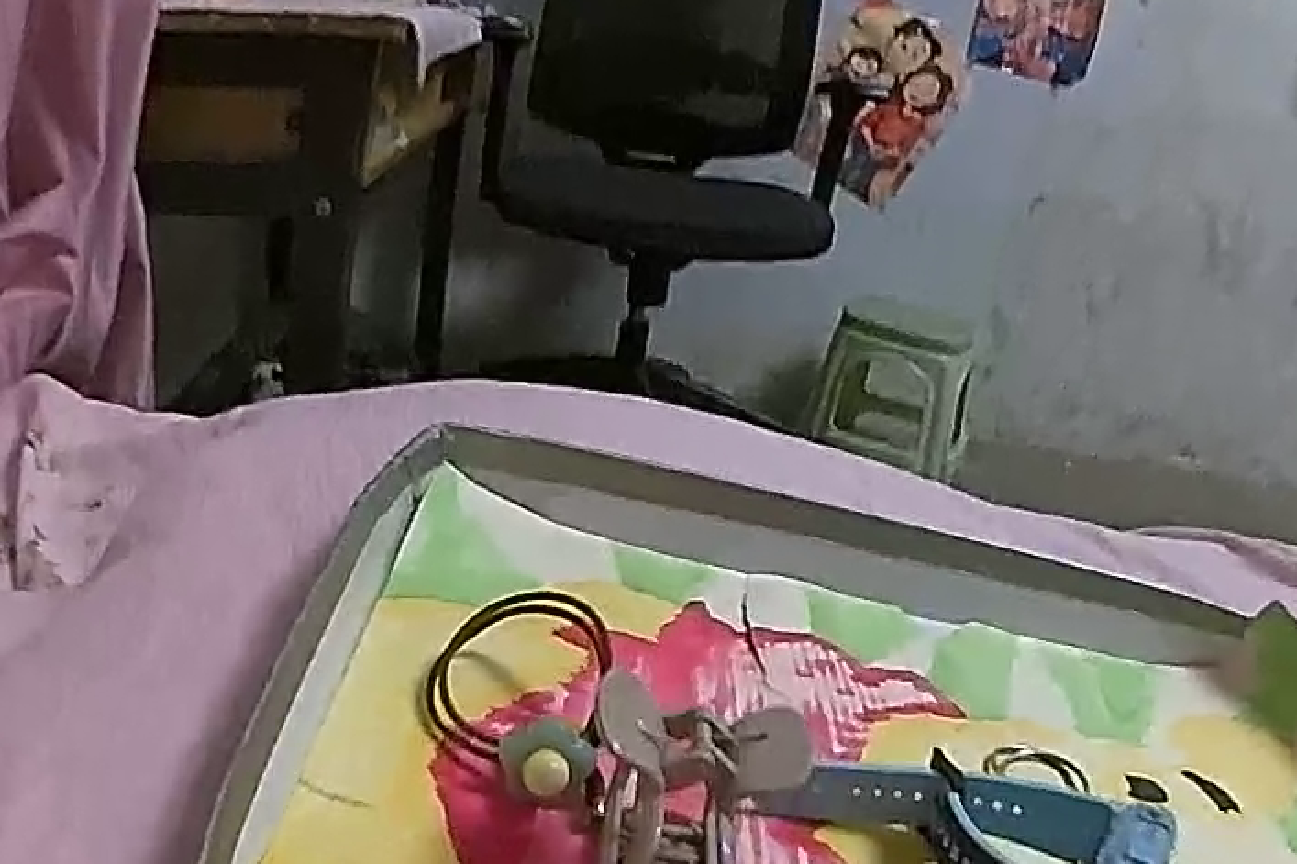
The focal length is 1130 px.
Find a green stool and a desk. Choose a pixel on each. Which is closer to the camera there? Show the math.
Green stool: at (899, 384), depth ≈ 198.2 cm
Desk: at (303, 81), depth ≈ 79.2 cm
Compare the depths: 79.2 < 198.2
Closer to the camera: desk
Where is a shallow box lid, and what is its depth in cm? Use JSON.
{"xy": [294, 677], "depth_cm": 25.3}
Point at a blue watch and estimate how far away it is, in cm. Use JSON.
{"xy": [1046, 842], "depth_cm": 28.9}
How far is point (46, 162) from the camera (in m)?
0.672
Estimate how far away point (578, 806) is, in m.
0.279
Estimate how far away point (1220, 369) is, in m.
2.375
